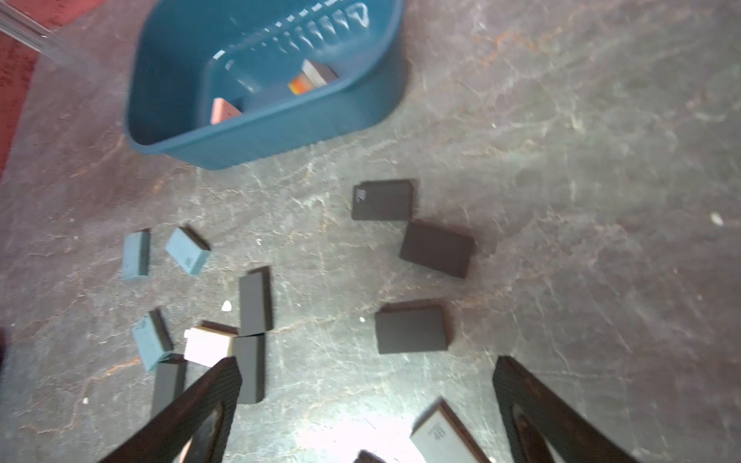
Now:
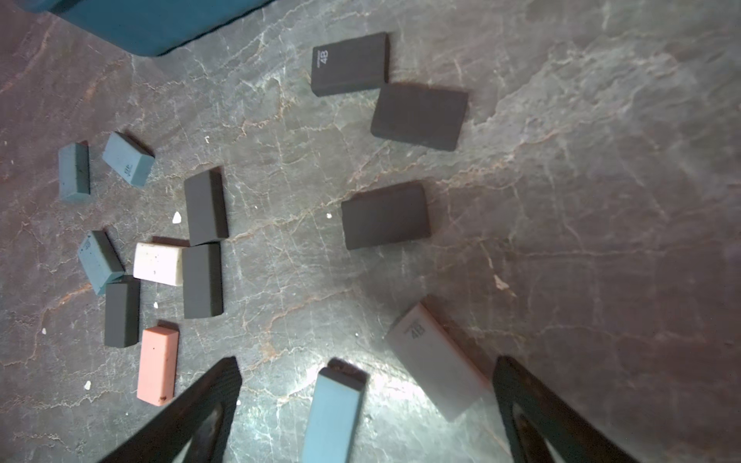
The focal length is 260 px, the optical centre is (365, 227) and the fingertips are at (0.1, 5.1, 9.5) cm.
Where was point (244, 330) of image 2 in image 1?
[283, 416]
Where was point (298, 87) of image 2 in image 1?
[338, 209]
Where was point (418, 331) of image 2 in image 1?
[440, 433]
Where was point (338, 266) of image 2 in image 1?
[369, 364]
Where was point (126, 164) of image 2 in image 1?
[187, 256]
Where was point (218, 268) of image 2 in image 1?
[262, 357]
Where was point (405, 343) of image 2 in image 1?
[429, 444]
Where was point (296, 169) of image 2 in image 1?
[334, 276]
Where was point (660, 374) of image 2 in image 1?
out of view
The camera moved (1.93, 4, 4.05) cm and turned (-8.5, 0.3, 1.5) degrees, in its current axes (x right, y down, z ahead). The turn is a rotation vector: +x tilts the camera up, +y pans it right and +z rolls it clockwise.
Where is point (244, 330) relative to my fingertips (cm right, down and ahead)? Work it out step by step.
Same point in image 1: (283, 416)
Lens distortion: small
Without the rotation = (283, 416) rotated by (8.5, -0.3, -1.5) degrees = (293, 364)
Parallax in x = 293 - 244 = 49 px
Pixels from centre = 293 - 365 = -72 px
Depth = (focal length · move right - pixels from centre · move ahead) / parallax = (260 · 1.93 - (-72) · 4.05) / 49 = (501.8 - (-291.6)) / 49 = 793.4 / 49 = 16.2 cm
Right of the camera ≈ -7.6 cm
Down from the camera ≈ 6.0 cm
From the fingertips = (right, down, depth) - fingertips = (-7.6, 6.0, 16.2) - (0.1, 5.1, 9.5) = (-7.7, 0.9, 6.7) cm
If I closed now, would that point be between the fingertips? no
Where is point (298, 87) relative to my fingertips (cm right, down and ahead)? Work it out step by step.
Same point in image 1: (338, 209)
Lens distortion: small, but non-square pixels can throw off triangulation
Estimated depth ≈ 16.6 cm
Right of the camera ≈ -4.3 cm
Down from the camera ≈ -8.3 cm
From the fingertips = (right, down, depth) - fingertips = (-4.3, -8.3, 16.6) - (0.1, 5.1, 9.5) = (-4.4, -13.4, 7.1) cm
If I closed now, would that point be between the fingertips? no
